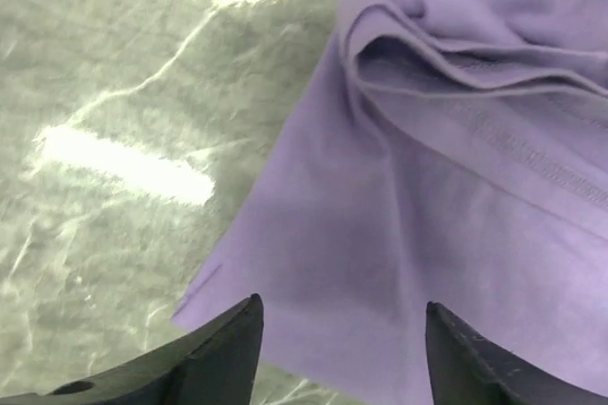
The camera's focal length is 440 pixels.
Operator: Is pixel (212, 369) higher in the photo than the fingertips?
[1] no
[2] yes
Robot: [1]
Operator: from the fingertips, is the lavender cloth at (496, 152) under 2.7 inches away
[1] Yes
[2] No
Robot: [2]
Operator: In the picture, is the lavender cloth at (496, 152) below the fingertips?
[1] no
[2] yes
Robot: [1]
